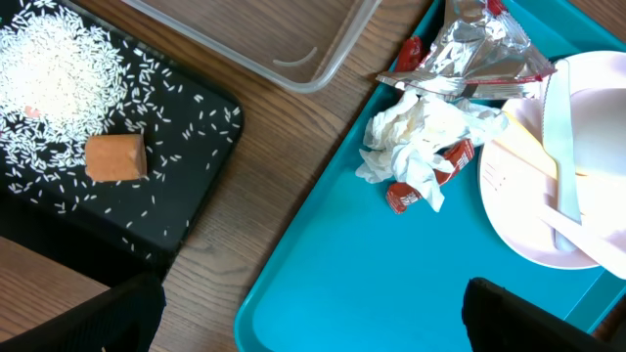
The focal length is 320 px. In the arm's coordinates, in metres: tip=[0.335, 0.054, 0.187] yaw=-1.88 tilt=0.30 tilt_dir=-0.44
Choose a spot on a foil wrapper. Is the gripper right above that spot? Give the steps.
Foil wrapper: pixel (483, 64)
Spot straight below the gripper: (303, 180)
Error right in the picture ≈ 0.131 m
Error up in the picture ≈ 0.096 m
Picture right, in the arm's axes = (cos(yaw), sin(yaw)) = (cos(-1.88), sin(-1.88)) = (-0.304, -0.953)
Picture up, in the arm's axes = (-sin(yaw), cos(yaw)) = (0.953, -0.304)
Move = error right × picture right + error up × picture up = 0.131 × (-0.304, -0.953) + 0.096 × (0.953, -0.304) = (0.052, -0.154) m
Goal = tip + move = (0.335, 0.054) + (0.052, -0.154) = (0.387, -0.100) m
Length of the move = √(0.052² + (-0.154)²) = 0.163 m
Lined up (within 0.02 m)? 0.163 ≥ 0.02, so no
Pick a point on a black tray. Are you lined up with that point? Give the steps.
Black tray: pixel (140, 245)
Spot straight below the gripper: (303, 180)
Error right in the picture ≈ -0.150 m
Error up in the picture ≈ -0.062 m
Picture right, in the arm's axes = (cos(yaw), sin(yaw)) = (cos(-1.88), sin(-1.88)) = (-0.304, -0.953)
Picture up, in the arm's axes = (-sin(yaw), cos(yaw)) = (0.953, -0.304)
Move = error right × picture right + error up × picture up = -0.150 × (-0.304, -0.953) + (-0.062) × (0.953, -0.304) = (-0.013, 0.162) m
Goal = tip + move = (0.335, 0.054) + (-0.013, 0.162) = (0.322, 0.216) m
Length of the move = √((-0.013)² + 0.162²) = 0.163 m
Lined up (within 0.02 m)? 0.163 ≥ 0.02, so no
